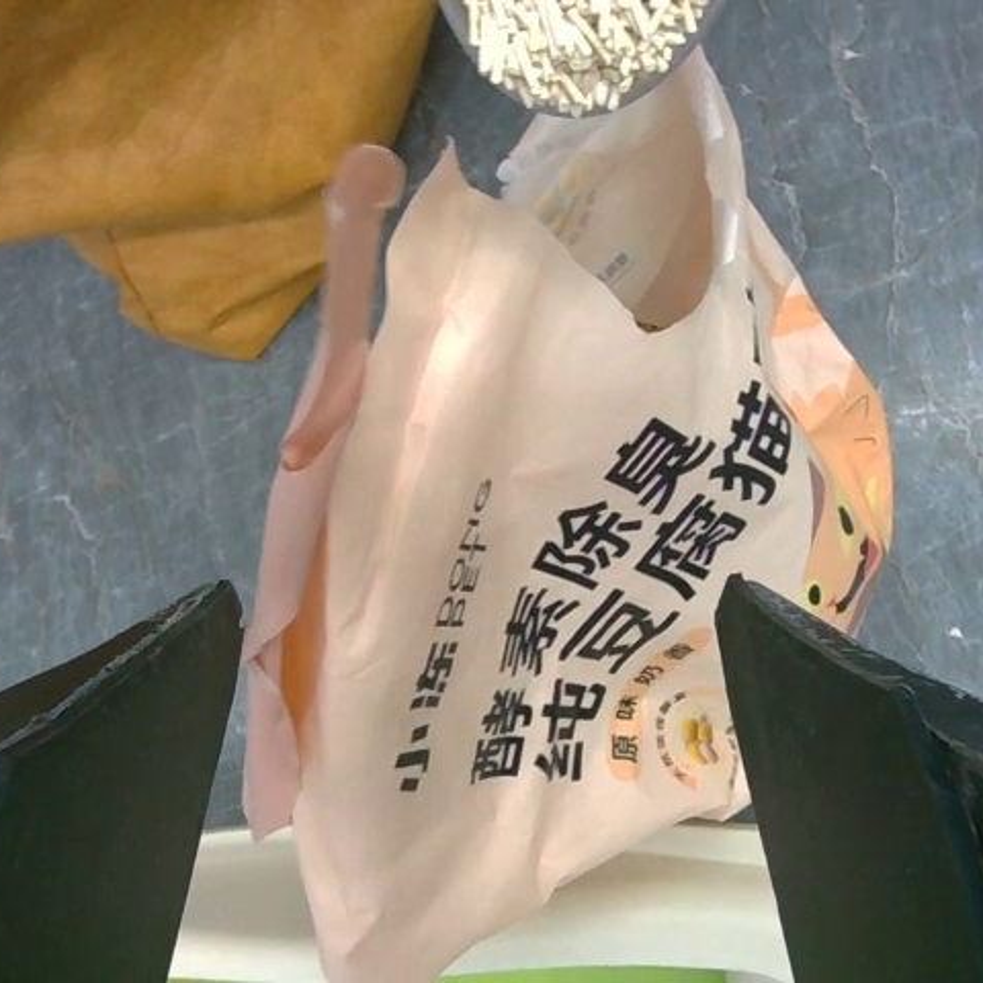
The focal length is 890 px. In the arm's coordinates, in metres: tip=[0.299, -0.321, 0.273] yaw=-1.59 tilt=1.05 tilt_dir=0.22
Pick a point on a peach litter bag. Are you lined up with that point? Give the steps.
Peach litter bag: at (594, 439)
Going straight down, the gripper lands at: (611, 604)
Error right in the picture ≈ 0.006 m
Error up in the picture ≈ 0.037 m
Picture right, in the arm's axes = (cos(yaw), sin(yaw)) = (cos(-1.59), sin(-1.59)) = (-0.019, -1.000)
Picture up, in the arm's axes = (-sin(yaw), cos(yaw)) = (1.000, -0.019)
Move = error right * picture right + error up * picture up = 0.006 * (-0.019, -1.000) + 0.037 * (1.000, -0.019) = (0.037, -0.007) m
Goal = tip + move = (0.299, -0.321) + (0.037, -0.007) = (0.336, -0.328) m
Length of the move = sqrt(0.037^2 + (-0.007)^2) = 0.038 m
Lined up (within 0.02 m)? 0.038 >= 0.02, so no
